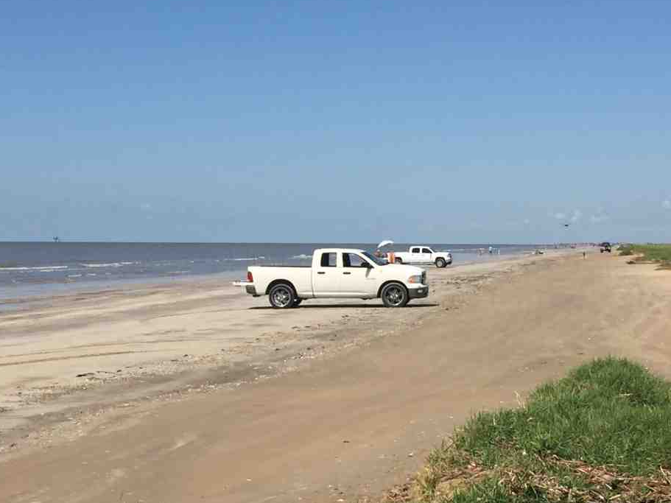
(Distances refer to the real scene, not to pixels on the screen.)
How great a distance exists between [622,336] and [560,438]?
12290 mm

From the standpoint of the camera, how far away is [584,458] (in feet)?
21.4

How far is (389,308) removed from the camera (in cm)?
2718

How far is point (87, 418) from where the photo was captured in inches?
399

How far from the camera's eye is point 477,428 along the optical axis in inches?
289

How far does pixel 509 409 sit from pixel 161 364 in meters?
8.21

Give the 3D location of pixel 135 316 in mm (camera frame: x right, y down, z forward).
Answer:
(-6208, 2012, 25732)

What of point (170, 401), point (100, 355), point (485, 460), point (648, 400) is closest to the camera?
point (485, 460)

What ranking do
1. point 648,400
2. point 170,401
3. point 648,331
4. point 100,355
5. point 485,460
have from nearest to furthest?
point 485,460, point 648,400, point 170,401, point 100,355, point 648,331

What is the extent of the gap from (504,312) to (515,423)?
17.0 meters

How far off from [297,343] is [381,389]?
6202mm

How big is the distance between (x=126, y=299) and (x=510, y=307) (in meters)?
15.9

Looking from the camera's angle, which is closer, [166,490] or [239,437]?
[166,490]

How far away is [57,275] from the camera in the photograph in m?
61.6

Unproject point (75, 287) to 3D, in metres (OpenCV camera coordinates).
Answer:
(-13.88, 1.93, 44.19)

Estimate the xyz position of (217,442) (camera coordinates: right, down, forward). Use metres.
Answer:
(-1.24, 2.01, 8.77)

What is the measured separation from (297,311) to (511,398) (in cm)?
1638

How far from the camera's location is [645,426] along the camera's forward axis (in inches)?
281

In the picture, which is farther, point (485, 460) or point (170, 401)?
point (170, 401)

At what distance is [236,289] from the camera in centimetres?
4175

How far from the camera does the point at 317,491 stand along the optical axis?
695 centimetres

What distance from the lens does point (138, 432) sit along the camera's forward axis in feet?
30.4

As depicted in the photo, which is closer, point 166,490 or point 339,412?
point 166,490
